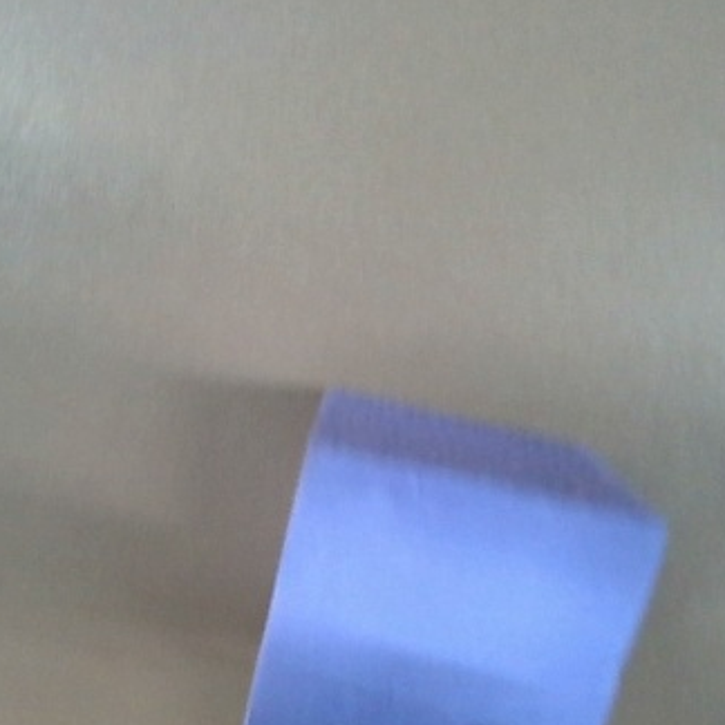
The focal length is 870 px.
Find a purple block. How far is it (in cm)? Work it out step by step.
Position in the image: (468, 571)
Endpoints: (279, 576), (628, 655)
Size in the image = sqrt((628 - 279)^2 + (655 - 576)^2) = 358 px
Actual size ≈ 5.7 cm
Depth = focal length * actual size / size in the image = 870 * 5.7 / 358 = 13.9 cm
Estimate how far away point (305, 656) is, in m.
0.143
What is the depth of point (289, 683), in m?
0.145
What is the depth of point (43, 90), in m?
0.190
